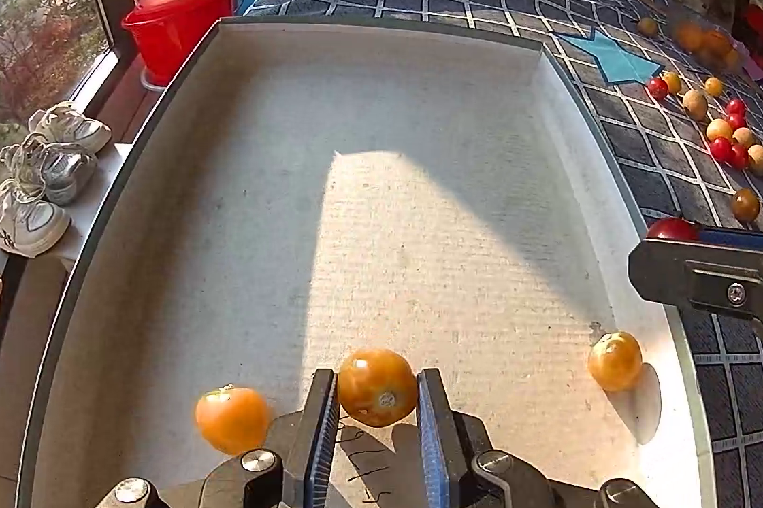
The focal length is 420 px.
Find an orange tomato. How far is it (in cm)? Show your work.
Location: (378, 387)
Edge pixels: (377, 347), (377, 428)
Span in the image = 428 - 347 = 81 px
True span ~ 2.3 cm
Distance = focal length * true span / span in the image = 420 * 2.3 / 81 = 11.9 cm
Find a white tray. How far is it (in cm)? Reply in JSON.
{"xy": [156, 135], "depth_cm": 16.1}
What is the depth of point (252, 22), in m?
0.217
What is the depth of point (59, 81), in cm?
79.8
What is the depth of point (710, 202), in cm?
21.2
